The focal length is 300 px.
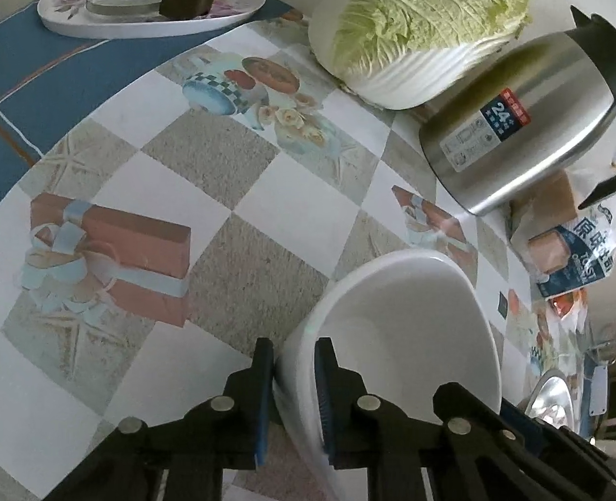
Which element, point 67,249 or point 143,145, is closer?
point 67,249

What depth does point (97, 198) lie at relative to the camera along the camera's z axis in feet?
0.402

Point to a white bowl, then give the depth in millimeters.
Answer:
(404, 326), 149 millimeters

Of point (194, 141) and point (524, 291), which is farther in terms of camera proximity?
point (524, 291)

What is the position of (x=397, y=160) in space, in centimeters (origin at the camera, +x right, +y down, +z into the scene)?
(8.0, -8.1, 24.9)

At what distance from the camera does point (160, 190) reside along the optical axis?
0.141m

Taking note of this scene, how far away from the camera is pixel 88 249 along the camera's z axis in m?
0.113

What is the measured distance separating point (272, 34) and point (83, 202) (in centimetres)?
25.0

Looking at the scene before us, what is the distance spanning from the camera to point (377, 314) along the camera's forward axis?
0.154 meters

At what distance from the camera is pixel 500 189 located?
252 millimetres

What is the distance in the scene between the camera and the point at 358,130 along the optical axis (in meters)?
0.239

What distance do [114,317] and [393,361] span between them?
5.82 inches

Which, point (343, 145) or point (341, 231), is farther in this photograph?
point (343, 145)

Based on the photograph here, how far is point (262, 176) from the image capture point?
0.174m

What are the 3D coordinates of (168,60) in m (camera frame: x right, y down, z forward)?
(-0.102, -0.147, 0.175)

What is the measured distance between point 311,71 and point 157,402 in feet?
0.931

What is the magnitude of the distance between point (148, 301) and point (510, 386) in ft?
1.020

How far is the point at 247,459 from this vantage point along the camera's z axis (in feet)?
0.196
